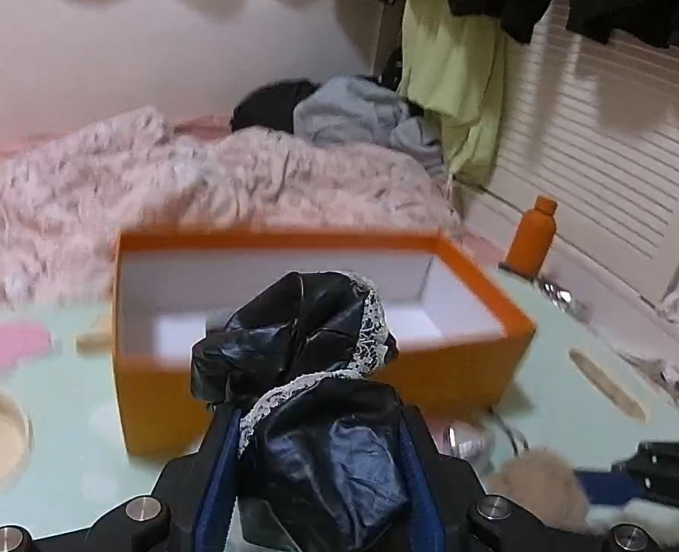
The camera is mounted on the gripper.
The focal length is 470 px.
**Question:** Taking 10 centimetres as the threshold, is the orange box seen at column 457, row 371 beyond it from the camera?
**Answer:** yes

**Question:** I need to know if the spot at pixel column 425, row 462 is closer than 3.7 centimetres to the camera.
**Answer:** no

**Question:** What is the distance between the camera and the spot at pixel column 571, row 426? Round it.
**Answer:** 30 centimetres

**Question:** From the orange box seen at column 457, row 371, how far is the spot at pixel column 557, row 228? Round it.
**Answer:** 84 centimetres

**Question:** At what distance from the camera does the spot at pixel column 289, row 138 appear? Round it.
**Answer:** 120 centimetres

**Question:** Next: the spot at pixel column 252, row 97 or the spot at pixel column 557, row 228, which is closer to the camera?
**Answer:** the spot at pixel column 557, row 228

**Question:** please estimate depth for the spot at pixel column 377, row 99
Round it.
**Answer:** 128 centimetres

